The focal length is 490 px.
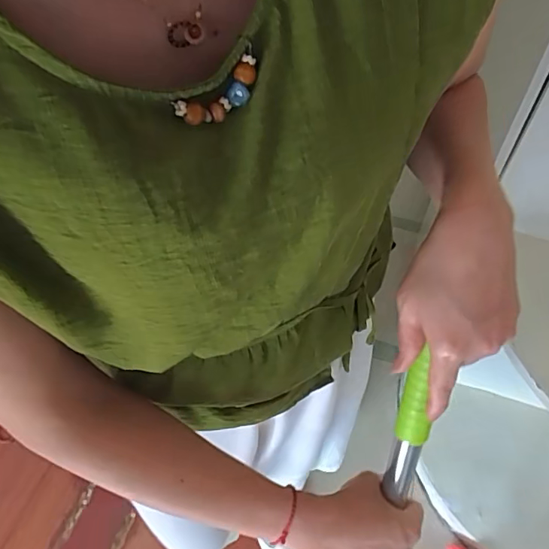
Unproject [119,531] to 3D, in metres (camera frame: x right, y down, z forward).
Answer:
(-0.381, 0.629, 1.197)

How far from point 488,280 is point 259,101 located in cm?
18.8

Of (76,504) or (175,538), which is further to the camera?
(76,504)

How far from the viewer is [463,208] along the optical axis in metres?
0.319

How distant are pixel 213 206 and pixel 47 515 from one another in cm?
128.7

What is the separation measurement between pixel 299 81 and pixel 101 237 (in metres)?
0.116

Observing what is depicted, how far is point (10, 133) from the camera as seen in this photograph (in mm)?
195

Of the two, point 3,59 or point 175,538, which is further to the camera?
point 175,538

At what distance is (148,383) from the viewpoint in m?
0.406

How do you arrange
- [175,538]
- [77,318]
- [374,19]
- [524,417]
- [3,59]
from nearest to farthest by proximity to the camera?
[3,59] < [374,19] < [77,318] < [175,538] < [524,417]

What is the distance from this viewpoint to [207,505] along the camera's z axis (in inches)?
14.77

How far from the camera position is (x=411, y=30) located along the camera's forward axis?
0.237 meters

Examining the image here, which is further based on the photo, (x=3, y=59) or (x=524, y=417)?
(x=524, y=417)

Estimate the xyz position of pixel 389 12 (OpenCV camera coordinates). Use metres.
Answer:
(0.054, -0.123, 0.229)

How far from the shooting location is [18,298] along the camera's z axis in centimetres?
24.6

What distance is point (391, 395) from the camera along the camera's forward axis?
1.379 meters

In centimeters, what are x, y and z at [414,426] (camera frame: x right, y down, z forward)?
(11.4, 12.4, 39.9)

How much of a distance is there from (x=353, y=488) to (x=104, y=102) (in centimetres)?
38.4

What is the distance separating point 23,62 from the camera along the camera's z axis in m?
0.189

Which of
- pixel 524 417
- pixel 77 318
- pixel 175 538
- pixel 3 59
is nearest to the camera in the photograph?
pixel 3 59

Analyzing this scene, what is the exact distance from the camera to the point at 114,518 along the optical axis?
1.211 m

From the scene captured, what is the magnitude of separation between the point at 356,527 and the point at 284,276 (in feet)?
0.826

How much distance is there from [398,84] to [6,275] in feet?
0.706
